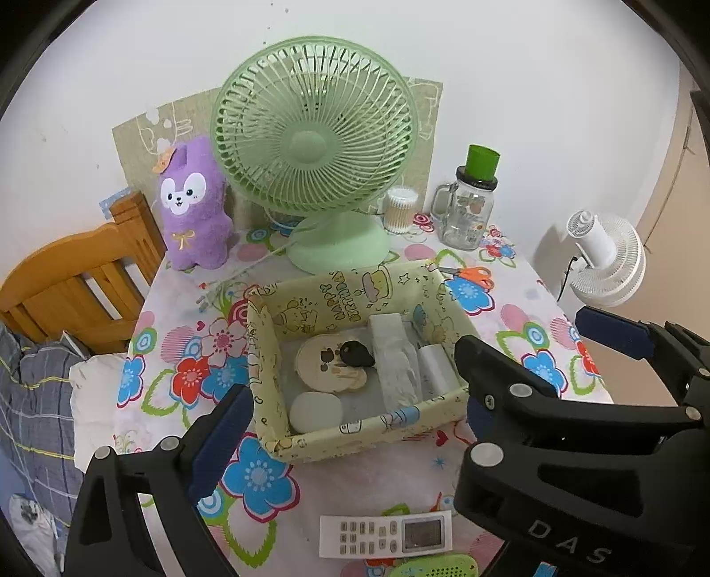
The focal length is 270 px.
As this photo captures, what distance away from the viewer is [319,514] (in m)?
0.21

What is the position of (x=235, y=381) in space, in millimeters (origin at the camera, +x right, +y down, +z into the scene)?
(-148, 85, 297)

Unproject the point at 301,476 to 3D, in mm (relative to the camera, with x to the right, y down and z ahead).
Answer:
(-56, 167, 233)

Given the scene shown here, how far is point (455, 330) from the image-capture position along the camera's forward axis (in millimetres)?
256

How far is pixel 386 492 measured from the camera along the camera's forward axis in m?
0.23

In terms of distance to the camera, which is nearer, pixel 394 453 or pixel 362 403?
pixel 394 453

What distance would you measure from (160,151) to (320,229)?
34.3 centimetres

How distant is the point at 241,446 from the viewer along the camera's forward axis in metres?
0.25

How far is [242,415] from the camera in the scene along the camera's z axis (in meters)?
0.10

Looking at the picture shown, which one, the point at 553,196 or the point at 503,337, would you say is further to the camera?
the point at 553,196

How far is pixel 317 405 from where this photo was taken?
0.26 metres

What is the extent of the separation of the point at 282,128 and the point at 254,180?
2.83 inches

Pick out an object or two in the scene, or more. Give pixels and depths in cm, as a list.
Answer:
- oval case (316, 412): 25.7 cm
- round disc (330, 369): 29.5 cm

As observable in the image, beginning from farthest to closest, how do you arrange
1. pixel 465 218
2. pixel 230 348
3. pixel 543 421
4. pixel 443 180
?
1. pixel 443 180
2. pixel 465 218
3. pixel 230 348
4. pixel 543 421

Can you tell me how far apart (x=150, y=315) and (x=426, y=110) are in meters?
0.60

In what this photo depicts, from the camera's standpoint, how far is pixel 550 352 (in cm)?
33.2

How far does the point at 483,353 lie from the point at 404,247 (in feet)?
1.30

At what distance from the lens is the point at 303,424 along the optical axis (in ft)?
0.81
